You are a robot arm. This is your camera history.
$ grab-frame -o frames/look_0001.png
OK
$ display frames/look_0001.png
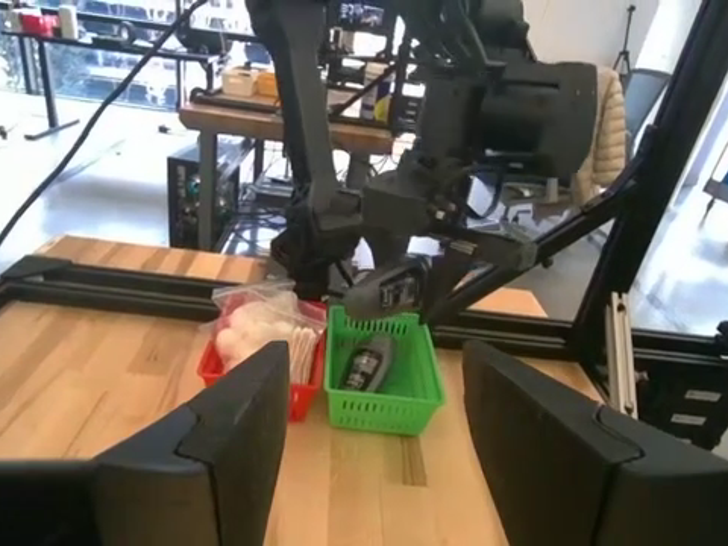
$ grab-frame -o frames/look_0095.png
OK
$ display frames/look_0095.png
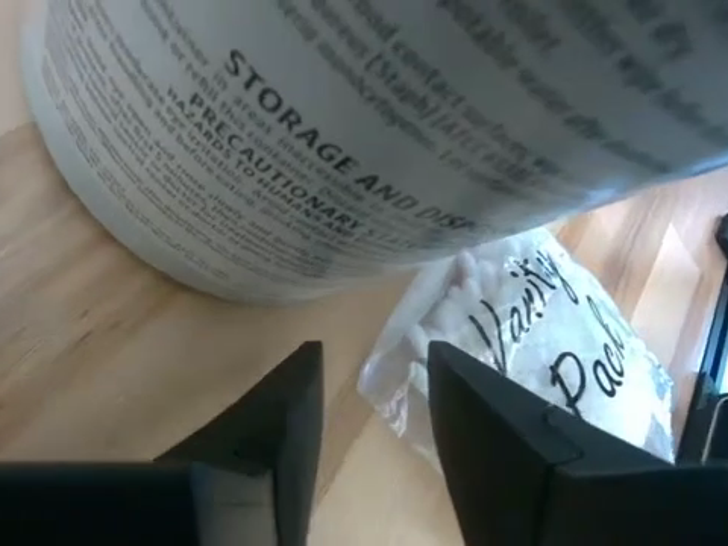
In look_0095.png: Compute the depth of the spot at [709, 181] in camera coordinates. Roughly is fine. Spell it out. One foot.
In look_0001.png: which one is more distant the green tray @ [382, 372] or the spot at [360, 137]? The spot at [360, 137].
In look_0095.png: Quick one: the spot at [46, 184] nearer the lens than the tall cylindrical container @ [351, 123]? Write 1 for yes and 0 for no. 0
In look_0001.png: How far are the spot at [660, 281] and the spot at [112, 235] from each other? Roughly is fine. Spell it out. Eleven feet.
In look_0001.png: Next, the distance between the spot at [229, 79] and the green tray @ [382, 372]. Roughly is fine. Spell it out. Six feet.
